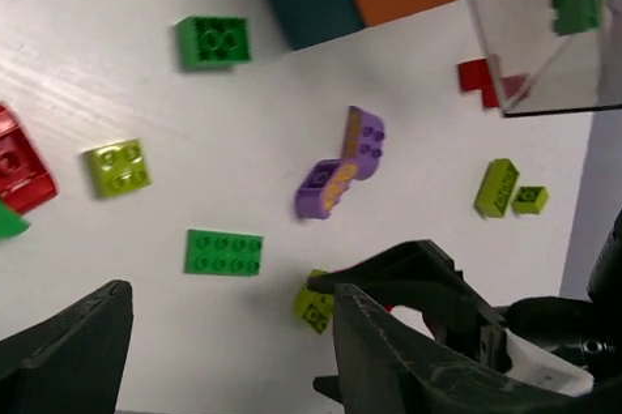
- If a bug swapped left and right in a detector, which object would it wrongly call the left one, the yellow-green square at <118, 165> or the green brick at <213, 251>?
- The green brick.
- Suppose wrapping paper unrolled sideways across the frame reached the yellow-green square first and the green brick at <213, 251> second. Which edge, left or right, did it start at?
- Left.
